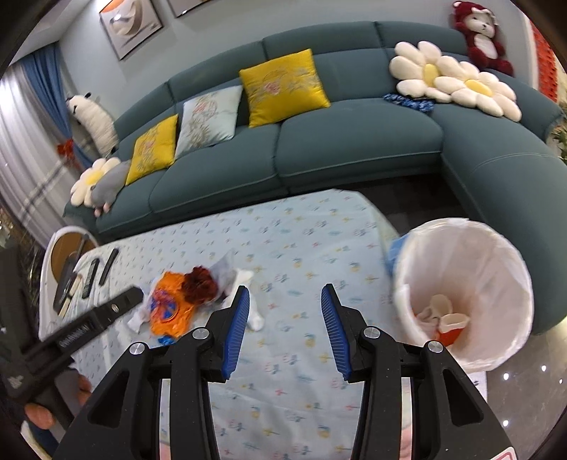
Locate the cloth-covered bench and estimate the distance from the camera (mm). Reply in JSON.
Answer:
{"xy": [301, 247], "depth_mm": 396}

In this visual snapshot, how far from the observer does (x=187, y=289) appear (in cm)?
34.0

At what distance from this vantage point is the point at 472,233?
28.3cm

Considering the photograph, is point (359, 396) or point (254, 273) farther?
point (254, 273)

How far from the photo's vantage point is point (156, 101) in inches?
45.93

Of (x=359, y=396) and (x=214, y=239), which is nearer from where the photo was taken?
(x=359, y=396)

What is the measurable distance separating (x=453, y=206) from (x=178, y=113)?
1722 mm

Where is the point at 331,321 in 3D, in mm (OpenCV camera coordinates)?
(22, 40, 99)

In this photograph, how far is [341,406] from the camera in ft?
0.69

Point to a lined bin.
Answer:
[496,255]

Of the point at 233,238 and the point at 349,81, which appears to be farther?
the point at 349,81

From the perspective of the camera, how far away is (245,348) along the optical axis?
0.985 ft

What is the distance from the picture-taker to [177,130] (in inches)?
47.32

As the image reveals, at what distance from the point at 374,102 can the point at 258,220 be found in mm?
870

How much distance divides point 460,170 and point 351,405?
750 mm

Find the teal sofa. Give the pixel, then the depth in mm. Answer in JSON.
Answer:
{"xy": [354, 141], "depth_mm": 723}

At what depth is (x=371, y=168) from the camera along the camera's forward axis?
0.76 metres

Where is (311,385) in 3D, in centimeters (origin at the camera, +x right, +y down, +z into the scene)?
(3.5, 19.3, 24.0)

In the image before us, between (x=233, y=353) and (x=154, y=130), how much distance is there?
5.202 feet

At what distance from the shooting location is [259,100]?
97.9cm
